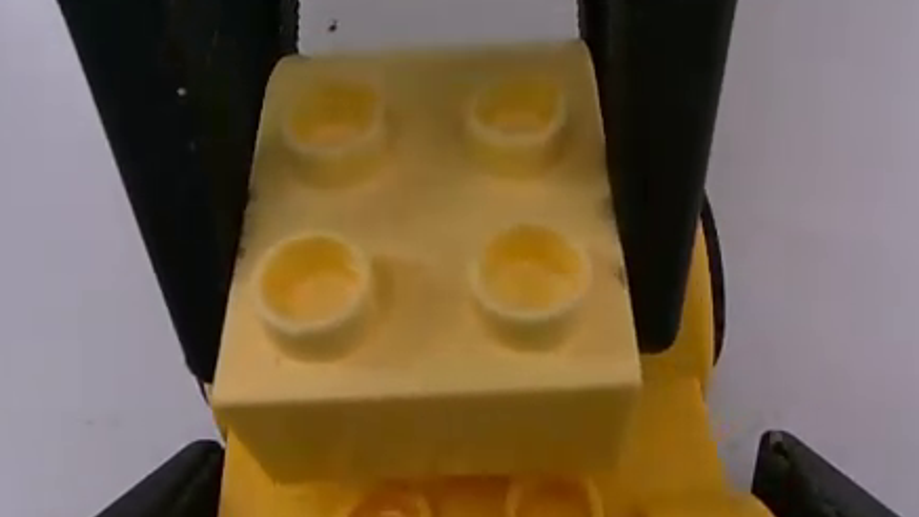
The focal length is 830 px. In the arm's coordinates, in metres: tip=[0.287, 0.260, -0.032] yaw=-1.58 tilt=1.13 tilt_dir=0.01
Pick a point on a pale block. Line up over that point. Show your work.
Pale block: at (432, 236)
Where the gripper would land: (490, 484)
Error right in the image ≈ -0.004 m
Error up in the image ≈ 0.011 m
Image right, in the arm's axes = (cos(yaw), sin(yaw)) = (cos(-1.58), sin(-1.58)) = (-0.009, -1.000)
Image up, in the arm's axes = (-sin(yaw), cos(yaw)) = (1.000, -0.009)
Move = error right · image right + error up · image up = -0.004 · (-0.009, -1.000) + 0.011 · (1.000, -0.009) = (0.011, 0.004) m
New position = tip + move = (0.287, 0.260) + (0.011, 0.004) = (0.298, 0.264) m
Distance to move = √(0.011² + 0.004²) = 0.012 m
Lined up before moving (within 0.02 m)? 0.012 < 0.02, so yes
